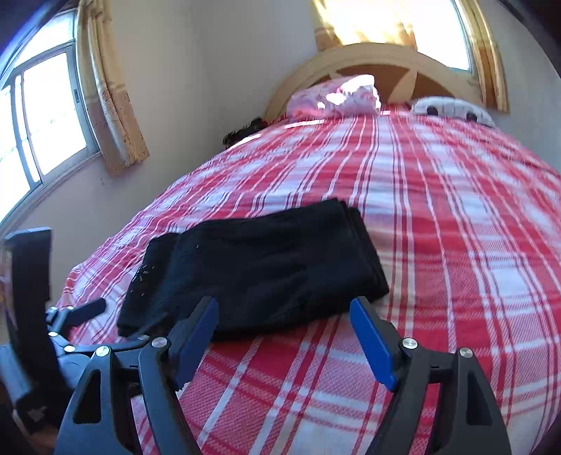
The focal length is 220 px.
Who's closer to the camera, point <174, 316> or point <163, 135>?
point <174, 316>
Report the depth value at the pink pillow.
96 cm
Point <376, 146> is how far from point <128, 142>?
128 cm
